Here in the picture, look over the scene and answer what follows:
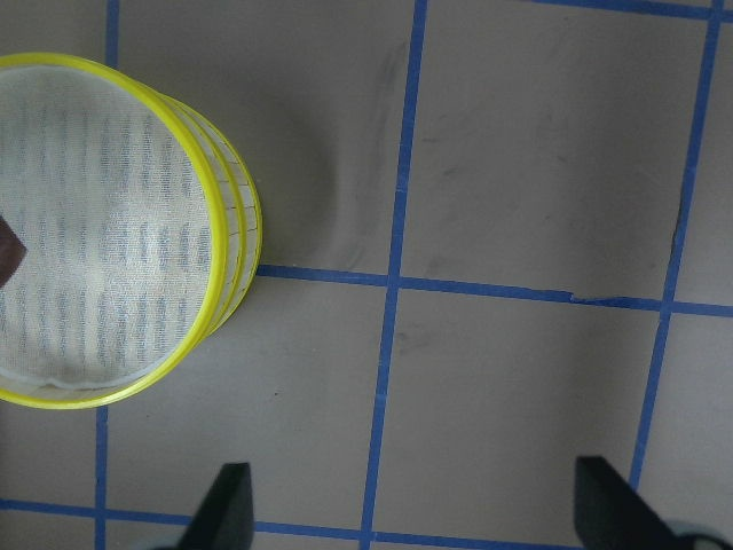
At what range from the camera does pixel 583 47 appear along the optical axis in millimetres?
424

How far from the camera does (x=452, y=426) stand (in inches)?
18.65

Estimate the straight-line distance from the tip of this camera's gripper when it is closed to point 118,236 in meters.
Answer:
0.286

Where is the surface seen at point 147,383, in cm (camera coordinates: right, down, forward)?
(-14.3, 7.1, 33.5)

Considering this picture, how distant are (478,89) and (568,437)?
313 millimetres

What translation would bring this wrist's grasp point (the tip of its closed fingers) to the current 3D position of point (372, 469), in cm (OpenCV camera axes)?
(-1.1, 11.9, 32.0)

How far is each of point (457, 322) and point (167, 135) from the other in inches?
10.68

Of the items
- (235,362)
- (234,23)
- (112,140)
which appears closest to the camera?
(112,140)

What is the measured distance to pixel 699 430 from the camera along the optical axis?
475 mm

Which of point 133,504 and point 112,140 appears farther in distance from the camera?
point 133,504

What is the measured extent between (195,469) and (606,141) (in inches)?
17.97

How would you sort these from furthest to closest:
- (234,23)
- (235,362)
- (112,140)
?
1. (235,362)
2. (234,23)
3. (112,140)

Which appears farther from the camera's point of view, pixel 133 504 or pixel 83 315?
pixel 133 504

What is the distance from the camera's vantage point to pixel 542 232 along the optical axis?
1.467 feet

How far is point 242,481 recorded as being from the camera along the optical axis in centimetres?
13.2

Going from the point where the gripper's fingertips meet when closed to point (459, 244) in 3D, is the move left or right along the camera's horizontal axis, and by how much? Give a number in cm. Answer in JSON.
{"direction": "right", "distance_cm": 6.2}

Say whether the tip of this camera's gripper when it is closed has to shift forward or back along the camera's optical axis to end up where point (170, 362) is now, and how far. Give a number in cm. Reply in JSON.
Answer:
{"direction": "forward", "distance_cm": 17.2}

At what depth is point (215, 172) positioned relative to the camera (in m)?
0.344

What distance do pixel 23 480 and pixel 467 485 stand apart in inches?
15.96

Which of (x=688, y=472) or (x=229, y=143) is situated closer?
(x=229, y=143)

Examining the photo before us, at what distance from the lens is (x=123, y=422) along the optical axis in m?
0.471

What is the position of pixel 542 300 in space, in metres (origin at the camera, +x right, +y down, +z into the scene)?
(0.145, 0.025, 0.456)

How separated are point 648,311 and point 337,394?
281 millimetres

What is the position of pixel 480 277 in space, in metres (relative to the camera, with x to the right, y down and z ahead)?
(0.092, 0.005, 0.453)

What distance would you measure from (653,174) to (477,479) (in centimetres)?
30.6

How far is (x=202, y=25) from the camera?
1.379ft

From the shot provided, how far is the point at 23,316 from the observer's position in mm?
361
